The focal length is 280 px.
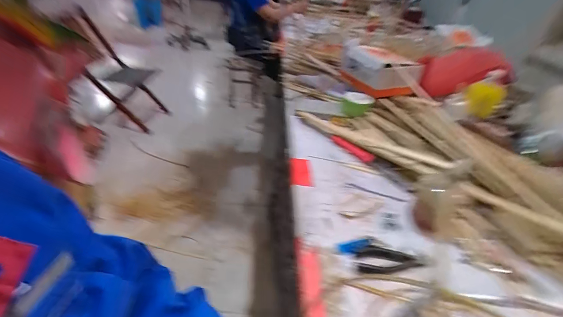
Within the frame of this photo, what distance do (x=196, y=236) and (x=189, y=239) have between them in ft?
0.115

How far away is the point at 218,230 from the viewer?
4.780 feet

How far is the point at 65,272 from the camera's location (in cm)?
21.2

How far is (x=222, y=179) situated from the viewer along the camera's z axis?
67.46 inches

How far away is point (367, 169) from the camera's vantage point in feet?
2.503

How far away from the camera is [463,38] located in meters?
1.592

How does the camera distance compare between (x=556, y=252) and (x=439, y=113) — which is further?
(x=439, y=113)

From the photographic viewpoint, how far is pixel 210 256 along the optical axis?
1.312 metres

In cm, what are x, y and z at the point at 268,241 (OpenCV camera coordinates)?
(-6.5, 40.2, 134.3)

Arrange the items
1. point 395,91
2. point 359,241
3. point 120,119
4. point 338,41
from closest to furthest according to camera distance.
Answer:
point 359,241 → point 395,91 → point 338,41 → point 120,119

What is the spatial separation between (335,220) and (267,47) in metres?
1.438

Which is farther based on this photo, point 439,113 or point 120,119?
point 120,119

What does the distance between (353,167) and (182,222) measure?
1.048m

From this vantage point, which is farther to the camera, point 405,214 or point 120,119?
point 120,119

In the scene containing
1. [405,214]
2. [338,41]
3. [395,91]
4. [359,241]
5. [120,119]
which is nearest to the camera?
[359,241]

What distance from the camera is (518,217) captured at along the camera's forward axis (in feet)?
1.992

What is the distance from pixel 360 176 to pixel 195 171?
1.297m

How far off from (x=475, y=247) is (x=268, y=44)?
151.3cm

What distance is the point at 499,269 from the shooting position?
54.3 cm

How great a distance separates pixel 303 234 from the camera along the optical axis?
21.96 inches

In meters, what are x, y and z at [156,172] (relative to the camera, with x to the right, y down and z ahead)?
(-0.819, 0.094, 1.821)

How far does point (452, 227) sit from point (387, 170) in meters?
0.205

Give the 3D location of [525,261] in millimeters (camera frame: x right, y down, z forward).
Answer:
(486, 205, 556)
